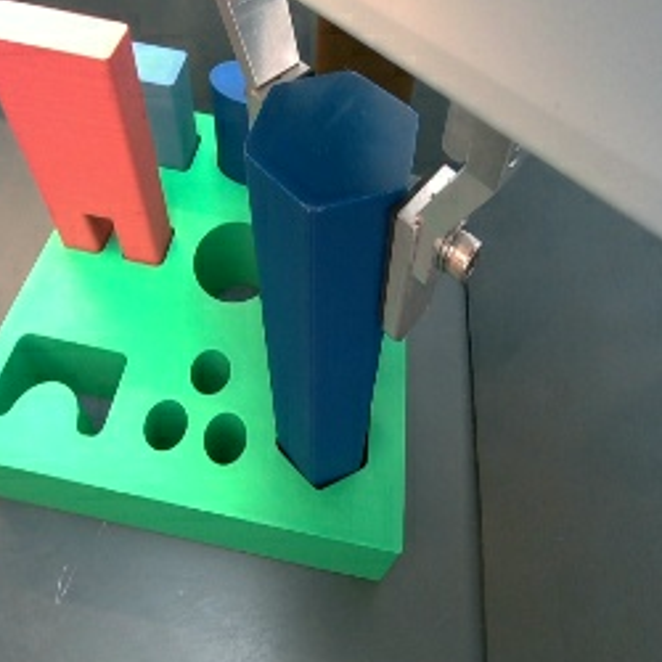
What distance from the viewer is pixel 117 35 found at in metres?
0.185

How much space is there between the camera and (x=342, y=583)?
0.768ft

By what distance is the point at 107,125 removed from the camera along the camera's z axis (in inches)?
7.75

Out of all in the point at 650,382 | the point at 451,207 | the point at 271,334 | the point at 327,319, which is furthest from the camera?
the point at 650,382

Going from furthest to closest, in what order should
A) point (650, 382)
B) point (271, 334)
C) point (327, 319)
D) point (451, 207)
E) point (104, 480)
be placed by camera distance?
point (650, 382) → point (104, 480) → point (271, 334) → point (327, 319) → point (451, 207)

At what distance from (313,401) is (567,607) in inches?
5.92

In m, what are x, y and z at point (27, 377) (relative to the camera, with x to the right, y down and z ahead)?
(-0.176, 0.020, 0.235)

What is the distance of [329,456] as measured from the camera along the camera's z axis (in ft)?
0.654

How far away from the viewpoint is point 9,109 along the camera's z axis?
19.8 cm

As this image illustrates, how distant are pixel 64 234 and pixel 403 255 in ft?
0.735

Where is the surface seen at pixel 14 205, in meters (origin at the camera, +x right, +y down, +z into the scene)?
(-0.260, -0.078, 0.331)

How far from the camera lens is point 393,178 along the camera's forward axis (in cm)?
12.4

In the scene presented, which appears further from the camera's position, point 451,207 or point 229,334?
point 229,334

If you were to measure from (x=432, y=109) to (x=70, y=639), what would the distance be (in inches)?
15.10

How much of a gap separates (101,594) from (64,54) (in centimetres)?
20.2

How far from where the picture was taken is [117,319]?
237 mm

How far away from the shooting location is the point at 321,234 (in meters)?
0.119

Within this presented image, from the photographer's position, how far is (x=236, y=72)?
0.270 meters

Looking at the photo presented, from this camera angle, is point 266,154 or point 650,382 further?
point 650,382

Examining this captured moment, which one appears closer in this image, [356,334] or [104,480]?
[356,334]

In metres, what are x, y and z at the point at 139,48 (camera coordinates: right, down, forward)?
(-0.126, -0.139, 0.266)

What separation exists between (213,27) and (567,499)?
372 mm

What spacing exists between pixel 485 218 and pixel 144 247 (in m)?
0.268
